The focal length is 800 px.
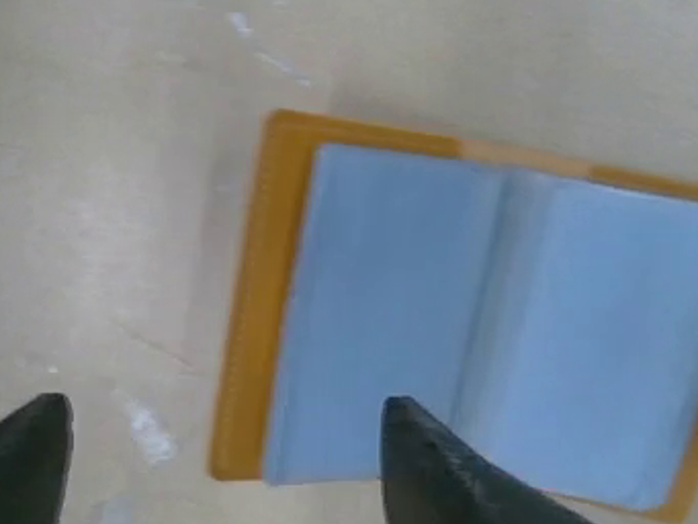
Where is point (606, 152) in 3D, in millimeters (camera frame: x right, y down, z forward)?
(74, -32, 239)

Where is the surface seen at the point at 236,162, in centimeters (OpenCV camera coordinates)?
(-3.5, -3.0, 24.3)

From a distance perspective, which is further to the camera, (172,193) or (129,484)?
(129,484)

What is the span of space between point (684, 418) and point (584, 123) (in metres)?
0.096

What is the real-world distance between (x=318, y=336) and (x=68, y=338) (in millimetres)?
92

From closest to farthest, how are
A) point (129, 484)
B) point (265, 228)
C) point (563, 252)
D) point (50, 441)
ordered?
point (50, 441)
point (265, 228)
point (563, 252)
point (129, 484)

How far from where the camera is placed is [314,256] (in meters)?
0.216

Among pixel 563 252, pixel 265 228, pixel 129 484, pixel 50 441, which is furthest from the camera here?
pixel 129 484

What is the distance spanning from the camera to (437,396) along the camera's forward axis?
9.54 inches

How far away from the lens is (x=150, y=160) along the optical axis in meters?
0.244

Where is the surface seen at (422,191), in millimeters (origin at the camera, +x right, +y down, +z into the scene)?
(20, -19, 221)

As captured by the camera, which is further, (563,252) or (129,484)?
(129,484)

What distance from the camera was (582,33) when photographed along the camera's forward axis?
0.232 meters

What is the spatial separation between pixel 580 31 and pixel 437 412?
11.8cm

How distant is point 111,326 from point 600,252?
0.154 meters

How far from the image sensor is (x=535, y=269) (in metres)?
0.239

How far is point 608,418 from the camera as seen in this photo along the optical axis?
0.250 meters

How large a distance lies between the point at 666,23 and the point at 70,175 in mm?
180

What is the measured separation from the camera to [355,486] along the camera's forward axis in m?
0.266

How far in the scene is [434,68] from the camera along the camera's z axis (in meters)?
0.235

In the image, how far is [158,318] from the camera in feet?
0.838

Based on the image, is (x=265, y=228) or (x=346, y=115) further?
(x=346, y=115)

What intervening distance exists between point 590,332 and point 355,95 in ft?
0.325
